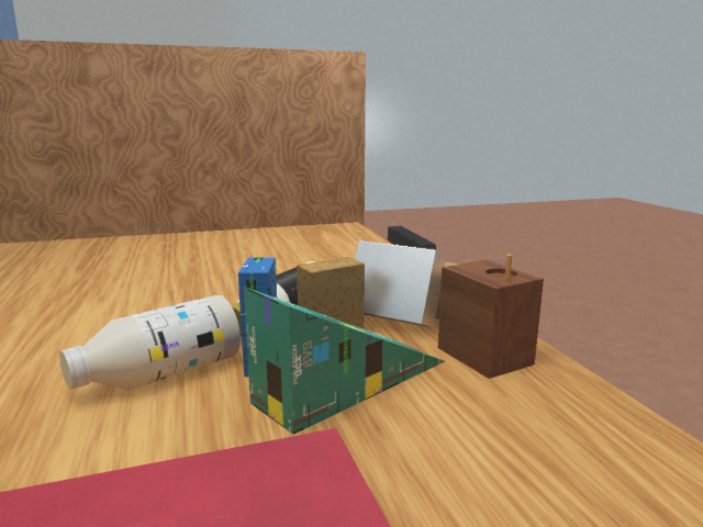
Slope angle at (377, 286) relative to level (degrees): 64°
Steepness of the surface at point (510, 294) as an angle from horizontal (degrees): 90°
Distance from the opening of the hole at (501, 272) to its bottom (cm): 0.4 cm
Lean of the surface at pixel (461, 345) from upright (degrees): 0°
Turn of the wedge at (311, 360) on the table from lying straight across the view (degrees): 42°
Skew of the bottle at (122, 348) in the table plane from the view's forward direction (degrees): 49°
